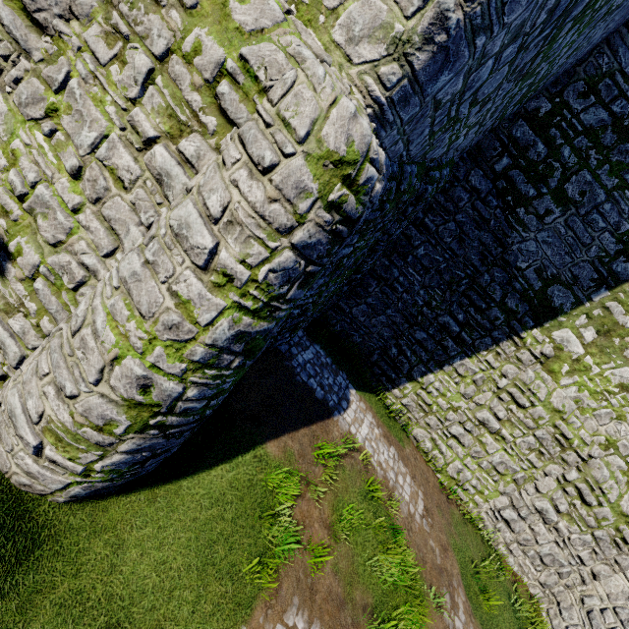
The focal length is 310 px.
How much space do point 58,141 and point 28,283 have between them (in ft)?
5.55

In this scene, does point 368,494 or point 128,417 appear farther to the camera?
point 368,494

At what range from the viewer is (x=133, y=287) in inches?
123

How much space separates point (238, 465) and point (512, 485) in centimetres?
1071

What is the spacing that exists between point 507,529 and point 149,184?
15.1 meters

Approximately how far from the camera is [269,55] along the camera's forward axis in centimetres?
289

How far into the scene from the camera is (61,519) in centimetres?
411

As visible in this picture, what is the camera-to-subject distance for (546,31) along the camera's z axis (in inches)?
172

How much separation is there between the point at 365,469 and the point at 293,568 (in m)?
3.14

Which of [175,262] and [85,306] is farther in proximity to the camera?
[85,306]

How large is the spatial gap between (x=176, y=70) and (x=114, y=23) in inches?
36.5

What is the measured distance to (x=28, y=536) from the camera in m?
3.78

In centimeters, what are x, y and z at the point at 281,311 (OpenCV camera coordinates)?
(-37, -4, 355)

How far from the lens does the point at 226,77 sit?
3.00 meters

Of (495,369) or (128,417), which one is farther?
(495,369)

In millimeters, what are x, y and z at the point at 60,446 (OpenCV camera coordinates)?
(-2865, 1491, 3547)

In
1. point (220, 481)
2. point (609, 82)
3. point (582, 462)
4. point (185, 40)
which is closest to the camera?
point (185, 40)

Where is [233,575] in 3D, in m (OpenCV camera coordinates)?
(-1.24, 3.99, 4.81)

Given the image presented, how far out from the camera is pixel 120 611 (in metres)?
3.89

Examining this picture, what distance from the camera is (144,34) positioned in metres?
3.13

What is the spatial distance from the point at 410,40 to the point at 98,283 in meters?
3.99

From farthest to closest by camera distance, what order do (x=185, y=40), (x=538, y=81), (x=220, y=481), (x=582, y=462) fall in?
1. (x=582, y=462)
2. (x=538, y=81)
3. (x=220, y=481)
4. (x=185, y=40)

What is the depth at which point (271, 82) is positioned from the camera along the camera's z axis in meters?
2.88
